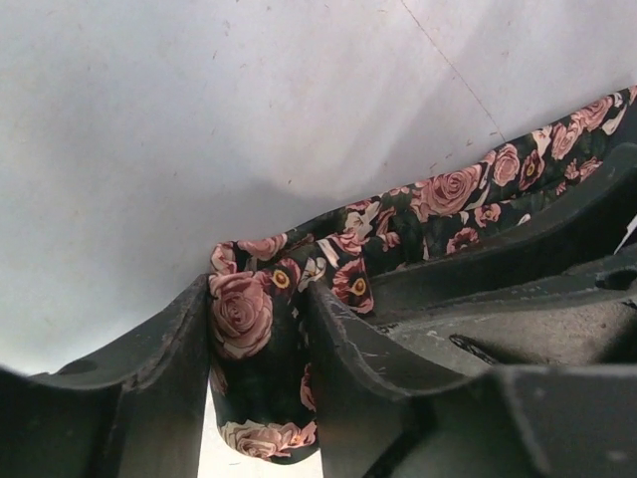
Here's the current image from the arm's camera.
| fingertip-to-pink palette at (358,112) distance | Not in the image |
